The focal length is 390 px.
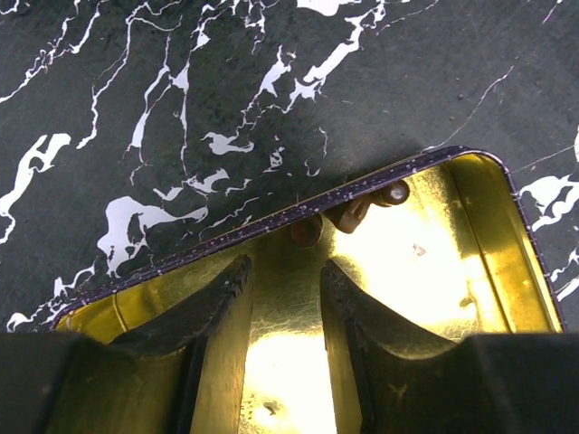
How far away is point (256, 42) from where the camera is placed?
177mm

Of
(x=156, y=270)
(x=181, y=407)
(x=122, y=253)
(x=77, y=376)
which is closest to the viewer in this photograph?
(x=77, y=376)

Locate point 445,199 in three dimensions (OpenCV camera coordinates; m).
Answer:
(0.070, -0.008, 0.175)

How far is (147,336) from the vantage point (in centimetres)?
7.4

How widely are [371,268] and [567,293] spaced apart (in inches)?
3.75

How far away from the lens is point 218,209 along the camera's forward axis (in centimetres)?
18.5

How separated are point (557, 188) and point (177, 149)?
0.580ft

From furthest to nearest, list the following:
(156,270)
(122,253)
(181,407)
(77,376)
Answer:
1. (122,253)
2. (156,270)
3. (181,407)
4. (77,376)

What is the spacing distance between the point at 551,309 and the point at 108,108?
0.670ft

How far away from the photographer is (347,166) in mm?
181

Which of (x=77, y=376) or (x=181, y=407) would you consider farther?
(x=181, y=407)

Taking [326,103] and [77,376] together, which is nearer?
[77,376]

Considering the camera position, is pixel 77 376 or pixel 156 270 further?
pixel 156 270

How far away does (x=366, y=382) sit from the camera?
61 mm

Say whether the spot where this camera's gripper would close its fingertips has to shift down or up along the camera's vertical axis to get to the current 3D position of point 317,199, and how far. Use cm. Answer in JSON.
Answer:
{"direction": "up", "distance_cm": 2.6}

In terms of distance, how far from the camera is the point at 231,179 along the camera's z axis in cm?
18.3

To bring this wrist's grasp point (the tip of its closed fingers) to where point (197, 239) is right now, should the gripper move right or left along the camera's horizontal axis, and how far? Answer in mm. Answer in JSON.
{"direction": "left", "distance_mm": 42}

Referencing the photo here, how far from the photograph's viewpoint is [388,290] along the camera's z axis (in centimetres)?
18.2

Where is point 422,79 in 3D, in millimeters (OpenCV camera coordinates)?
(60, -62, 176)

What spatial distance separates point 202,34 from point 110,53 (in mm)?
43

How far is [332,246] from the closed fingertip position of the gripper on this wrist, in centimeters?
3.9

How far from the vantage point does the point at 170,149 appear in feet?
0.600

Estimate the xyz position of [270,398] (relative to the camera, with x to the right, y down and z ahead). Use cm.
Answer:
(-0.9, 8.8, 18.8)

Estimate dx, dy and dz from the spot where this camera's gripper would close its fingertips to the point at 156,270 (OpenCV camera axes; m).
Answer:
(-0.055, 0.004, 0.018)

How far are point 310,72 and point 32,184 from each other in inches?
5.62

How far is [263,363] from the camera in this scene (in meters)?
0.186

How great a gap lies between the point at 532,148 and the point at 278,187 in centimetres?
11.8
